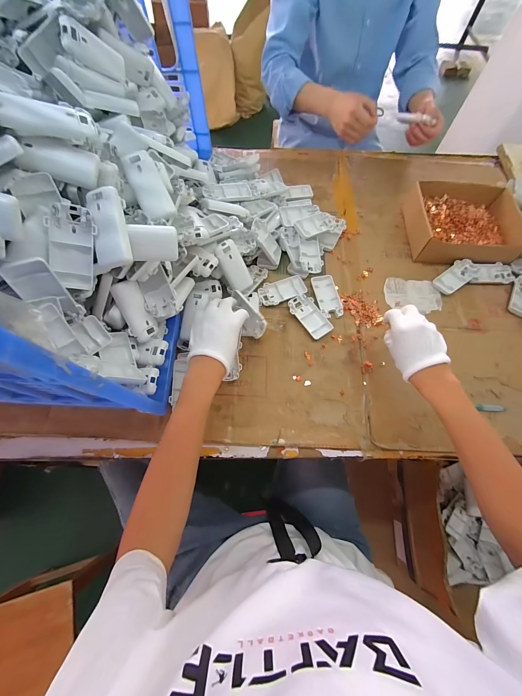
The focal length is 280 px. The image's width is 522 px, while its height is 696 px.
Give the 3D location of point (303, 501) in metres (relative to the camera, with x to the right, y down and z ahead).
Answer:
(0.089, 0.322, 0.594)

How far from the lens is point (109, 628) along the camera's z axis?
0.254 meters

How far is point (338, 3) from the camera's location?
68.3 cm

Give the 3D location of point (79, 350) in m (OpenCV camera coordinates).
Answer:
(-0.237, 0.003, 0.370)

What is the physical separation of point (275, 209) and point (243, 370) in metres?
0.350

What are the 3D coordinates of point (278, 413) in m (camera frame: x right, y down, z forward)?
(0.030, 0.113, 0.493)

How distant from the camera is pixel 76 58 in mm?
413

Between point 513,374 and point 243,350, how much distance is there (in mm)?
506

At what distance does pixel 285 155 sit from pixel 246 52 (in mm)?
1370

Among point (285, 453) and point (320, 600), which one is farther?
point (285, 453)

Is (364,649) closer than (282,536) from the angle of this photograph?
Yes

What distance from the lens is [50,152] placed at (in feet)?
1.076

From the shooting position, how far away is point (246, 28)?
4.862ft

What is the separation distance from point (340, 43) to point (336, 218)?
1.700ft

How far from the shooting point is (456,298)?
58.3cm

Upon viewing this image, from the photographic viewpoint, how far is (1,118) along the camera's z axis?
0.296 meters

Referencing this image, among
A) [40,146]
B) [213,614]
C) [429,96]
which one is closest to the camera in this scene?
[213,614]

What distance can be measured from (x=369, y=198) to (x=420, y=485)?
68.6 centimetres

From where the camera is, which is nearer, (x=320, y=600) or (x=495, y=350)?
(x=320, y=600)

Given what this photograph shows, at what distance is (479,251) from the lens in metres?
0.576

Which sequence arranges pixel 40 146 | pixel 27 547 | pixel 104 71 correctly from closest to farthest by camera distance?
pixel 40 146 < pixel 104 71 < pixel 27 547

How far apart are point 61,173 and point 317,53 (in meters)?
0.817

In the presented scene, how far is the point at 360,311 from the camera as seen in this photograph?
1.844 ft
